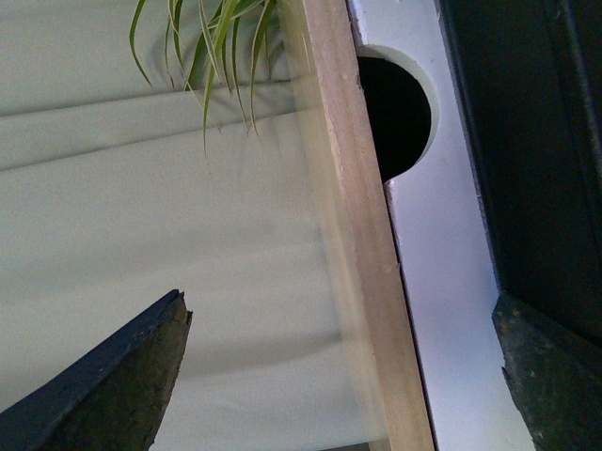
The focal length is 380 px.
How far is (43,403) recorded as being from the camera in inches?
2.44

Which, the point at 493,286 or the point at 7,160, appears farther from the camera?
the point at 7,160

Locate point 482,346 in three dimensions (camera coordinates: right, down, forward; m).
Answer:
(0.048, 0.031, 0.099)

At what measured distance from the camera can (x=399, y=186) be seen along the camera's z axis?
0.097 metres

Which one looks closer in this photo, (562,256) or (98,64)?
(562,256)

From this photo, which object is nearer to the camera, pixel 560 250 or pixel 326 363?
pixel 560 250

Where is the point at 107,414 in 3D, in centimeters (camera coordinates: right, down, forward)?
(-3.5, 3.3, 6.7)

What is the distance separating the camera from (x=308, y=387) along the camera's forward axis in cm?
36.7

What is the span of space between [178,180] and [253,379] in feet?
0.688

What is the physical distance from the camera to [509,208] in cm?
9.1

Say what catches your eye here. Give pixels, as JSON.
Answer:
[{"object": "semicircular notch", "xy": [396, 114]}]

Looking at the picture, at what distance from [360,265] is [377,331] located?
17mm

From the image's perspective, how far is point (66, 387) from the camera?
0.065 meters

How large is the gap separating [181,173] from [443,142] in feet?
1.040

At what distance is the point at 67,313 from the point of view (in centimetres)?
38.7

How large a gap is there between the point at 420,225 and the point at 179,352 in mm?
70

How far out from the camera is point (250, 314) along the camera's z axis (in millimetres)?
388

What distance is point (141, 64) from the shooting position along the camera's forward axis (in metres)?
0.364
